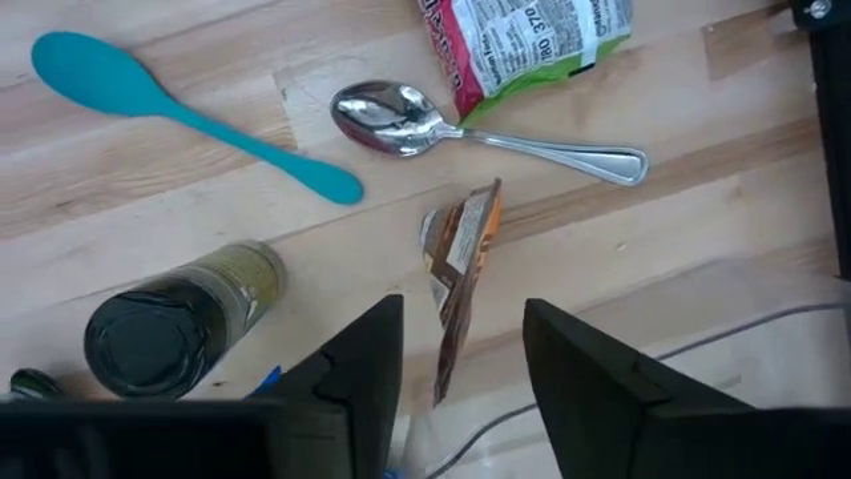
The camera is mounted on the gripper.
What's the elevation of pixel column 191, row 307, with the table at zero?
9.8 cm
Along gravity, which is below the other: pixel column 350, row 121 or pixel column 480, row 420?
pixel column 480, row 420
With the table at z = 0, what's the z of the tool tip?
15.2 cm
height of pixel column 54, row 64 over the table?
1.6 cm
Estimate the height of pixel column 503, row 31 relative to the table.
4.0 cm
